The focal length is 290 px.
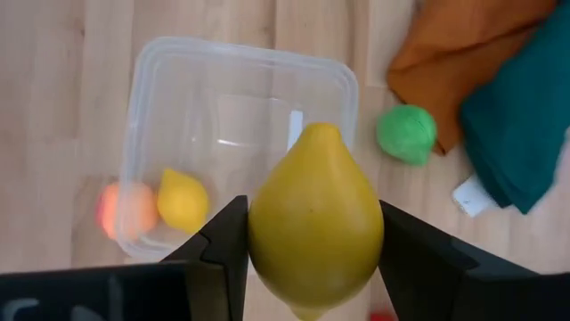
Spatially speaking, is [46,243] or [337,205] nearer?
[337,205]

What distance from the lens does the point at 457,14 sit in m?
0.268

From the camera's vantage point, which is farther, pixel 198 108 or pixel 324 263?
pixel 198 108

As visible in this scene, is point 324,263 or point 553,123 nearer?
point 324,263

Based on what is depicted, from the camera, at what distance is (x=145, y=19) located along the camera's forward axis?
0.916ft

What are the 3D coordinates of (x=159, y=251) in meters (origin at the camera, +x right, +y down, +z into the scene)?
(-0.092, 0.065, 0.215)

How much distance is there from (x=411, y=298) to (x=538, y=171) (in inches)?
10.43

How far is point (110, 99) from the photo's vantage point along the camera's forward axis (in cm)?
27.8

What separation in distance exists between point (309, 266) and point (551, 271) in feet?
1.205

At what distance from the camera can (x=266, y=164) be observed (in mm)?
286

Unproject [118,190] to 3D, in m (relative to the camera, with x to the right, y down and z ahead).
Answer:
(-0.137, 0.022, 0.239)

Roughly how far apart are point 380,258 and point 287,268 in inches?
1.46

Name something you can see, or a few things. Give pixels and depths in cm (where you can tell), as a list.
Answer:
- clear tupperware [160, 90]
- yellow lemon [315, 209]: 8.0 cm

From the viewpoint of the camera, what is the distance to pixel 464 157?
0.296 metres

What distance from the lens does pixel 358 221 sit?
0.266ft

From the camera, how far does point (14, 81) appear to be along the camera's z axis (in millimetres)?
273

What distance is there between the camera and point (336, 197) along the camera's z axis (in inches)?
3.18

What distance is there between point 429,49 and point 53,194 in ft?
1.261
